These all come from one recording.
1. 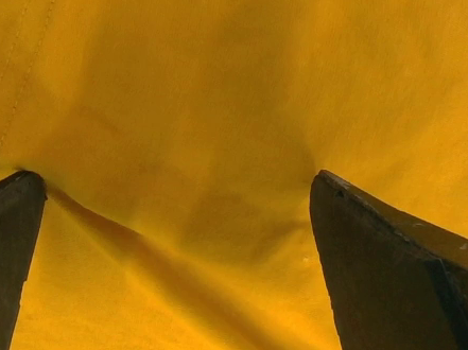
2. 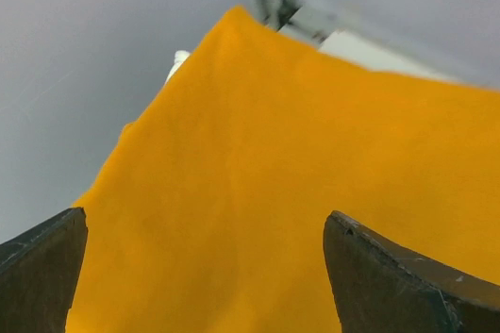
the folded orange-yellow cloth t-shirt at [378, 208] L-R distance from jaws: Right 10 centimetres
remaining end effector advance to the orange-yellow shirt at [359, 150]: 8 centimetres
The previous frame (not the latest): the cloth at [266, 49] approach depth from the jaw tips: 3 centimetres
